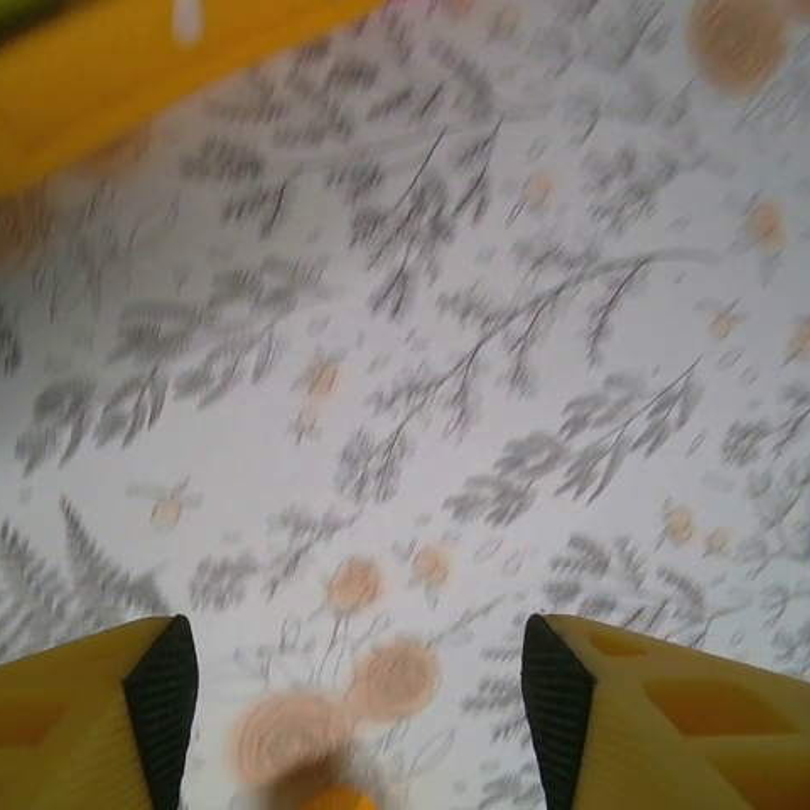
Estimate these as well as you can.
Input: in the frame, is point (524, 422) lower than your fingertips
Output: No.
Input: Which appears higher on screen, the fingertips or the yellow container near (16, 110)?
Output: The yellow container near (16, 110) is higher in the image.
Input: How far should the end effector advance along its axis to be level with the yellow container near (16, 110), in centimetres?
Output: The axial distance from the jaws to the yellow container near (16, 110) is 9.6 cm.
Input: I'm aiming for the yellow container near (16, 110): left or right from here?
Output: The yellow container near (16, 110) is positioned to the gripper's left.
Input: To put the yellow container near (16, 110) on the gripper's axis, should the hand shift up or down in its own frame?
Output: In the gripper frame, pointing straight at the yellow container near (16, 110) requires the gripper to move up.
